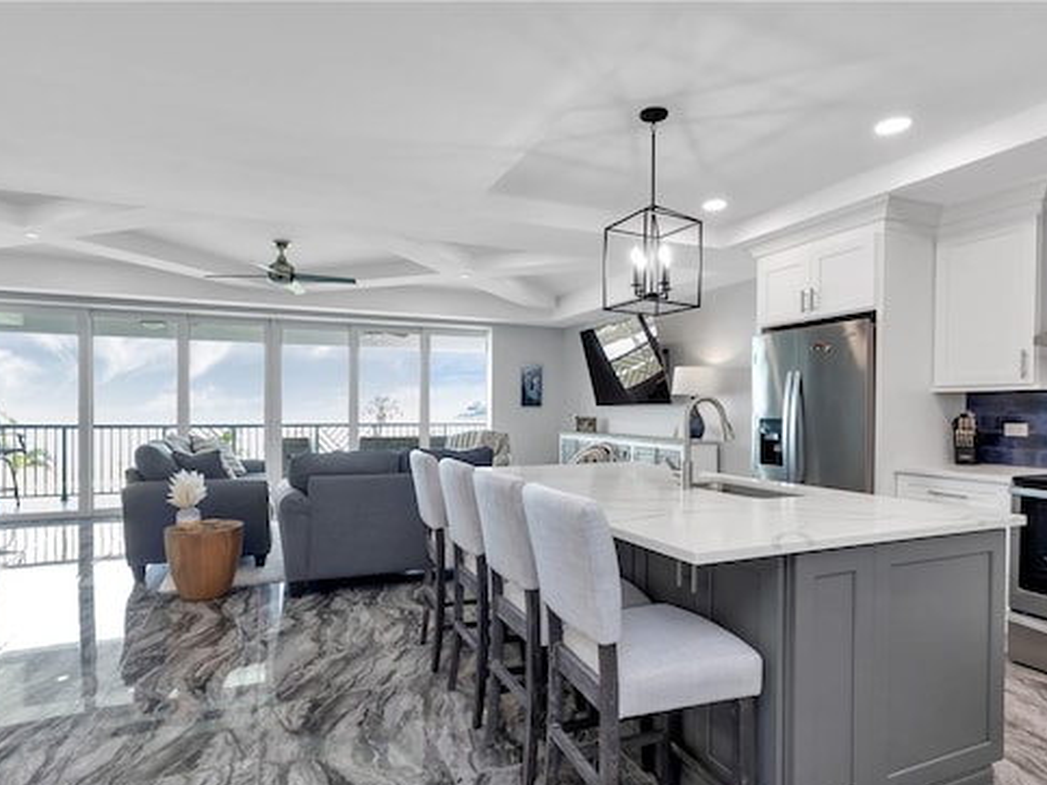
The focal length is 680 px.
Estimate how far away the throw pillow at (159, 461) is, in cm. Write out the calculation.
Endpoints: (133, 466), (179, 466)
Actual size ≈ 32.0 cm
Size in the image = 179 − 133 = 46 px
Distance from the camera = focal length × actual size ÷ size in the image = 680 × 32.0 ÷ 46 = 473.0 cm
